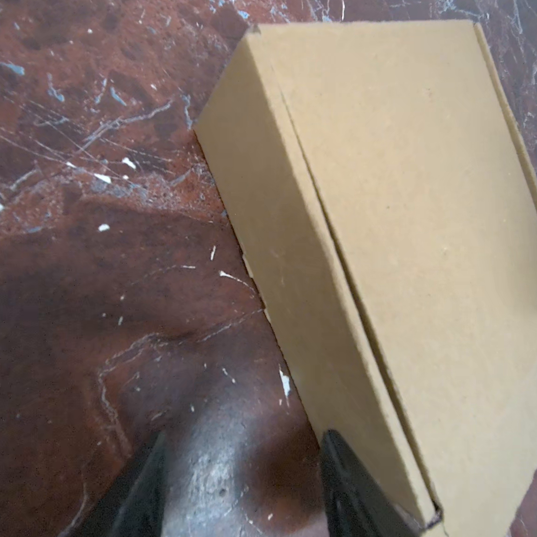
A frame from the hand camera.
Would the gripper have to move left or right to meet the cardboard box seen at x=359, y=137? Pretty sure it's right.
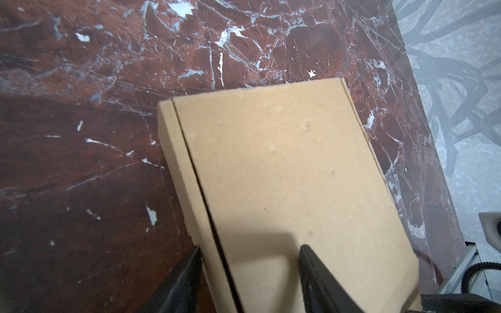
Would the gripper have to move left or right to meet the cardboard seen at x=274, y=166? Pretty sure it's right.
